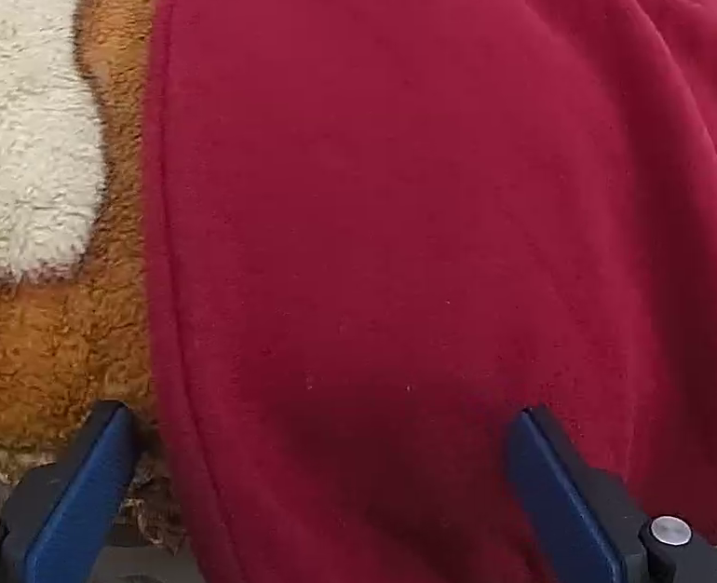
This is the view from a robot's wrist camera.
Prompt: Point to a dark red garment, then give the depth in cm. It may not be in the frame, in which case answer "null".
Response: (470, 110), 14 cm

